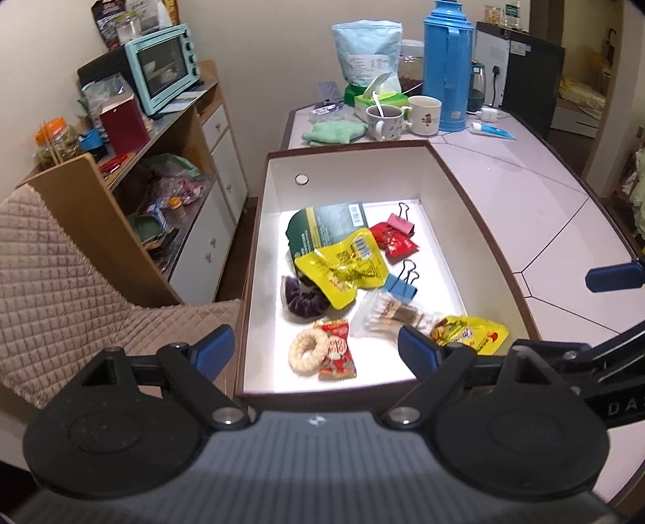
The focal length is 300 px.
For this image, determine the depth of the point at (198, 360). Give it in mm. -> 99 mm
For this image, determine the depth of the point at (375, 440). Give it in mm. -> 52 mm
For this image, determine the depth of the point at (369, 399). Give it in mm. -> 211 mm
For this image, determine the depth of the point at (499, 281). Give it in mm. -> 254 mm
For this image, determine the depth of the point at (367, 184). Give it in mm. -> 463 mm
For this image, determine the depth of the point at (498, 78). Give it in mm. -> 852 mm
